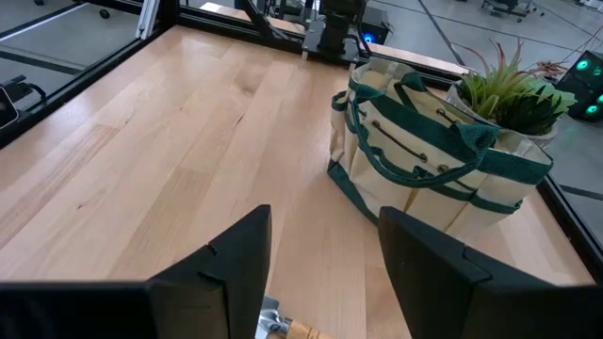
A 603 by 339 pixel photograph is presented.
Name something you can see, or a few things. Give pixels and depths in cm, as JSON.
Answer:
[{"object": "bag", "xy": [438, 141], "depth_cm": 25.6}]

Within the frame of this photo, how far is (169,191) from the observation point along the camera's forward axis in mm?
339

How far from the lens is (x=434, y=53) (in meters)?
3.02

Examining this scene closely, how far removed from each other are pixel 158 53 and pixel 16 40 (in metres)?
2.15

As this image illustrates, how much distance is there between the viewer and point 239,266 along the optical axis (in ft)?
0.22

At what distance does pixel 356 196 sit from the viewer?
1.209ft

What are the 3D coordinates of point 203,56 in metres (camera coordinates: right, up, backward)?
(-0.183, 0.216, -0.582)

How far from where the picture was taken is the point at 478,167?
9.72 inches

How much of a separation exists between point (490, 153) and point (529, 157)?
0.05 m

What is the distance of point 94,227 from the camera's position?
0.29m

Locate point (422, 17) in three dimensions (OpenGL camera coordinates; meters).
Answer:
(1.540, 1.913, -3.827)

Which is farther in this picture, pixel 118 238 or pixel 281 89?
pixel 281 89

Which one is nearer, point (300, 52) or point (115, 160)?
point (115, 160)

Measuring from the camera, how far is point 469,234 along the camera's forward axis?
30.4cm

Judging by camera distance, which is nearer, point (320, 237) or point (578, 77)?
point (320, 237)

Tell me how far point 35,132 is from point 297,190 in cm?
32.2

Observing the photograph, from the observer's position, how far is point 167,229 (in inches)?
12.05

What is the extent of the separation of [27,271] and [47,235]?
0.04 metres
